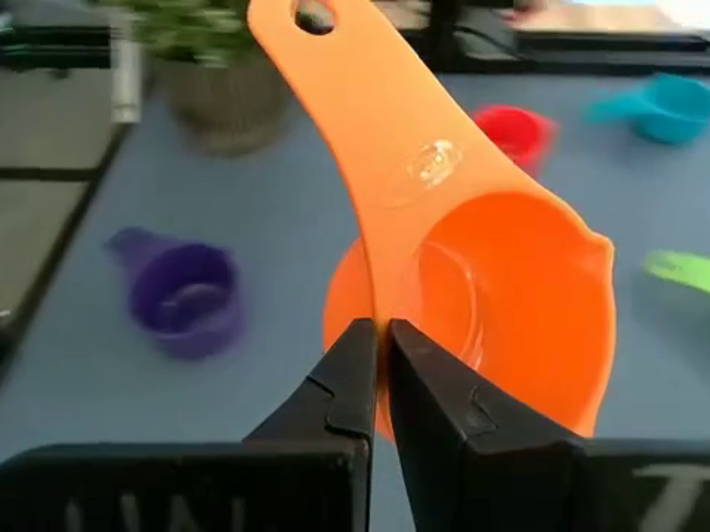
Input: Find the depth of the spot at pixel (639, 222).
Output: About 17.4 inches
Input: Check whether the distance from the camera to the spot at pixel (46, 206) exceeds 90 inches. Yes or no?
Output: No
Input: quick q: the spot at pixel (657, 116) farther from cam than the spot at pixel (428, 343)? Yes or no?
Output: Yes
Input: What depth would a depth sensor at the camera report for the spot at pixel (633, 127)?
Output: About 20.3 inches
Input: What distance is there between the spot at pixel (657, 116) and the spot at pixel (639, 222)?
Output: About 4.9 inches
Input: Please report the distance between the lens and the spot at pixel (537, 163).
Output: About 19.0 inches
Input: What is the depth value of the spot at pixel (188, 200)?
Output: About 18.4 inches
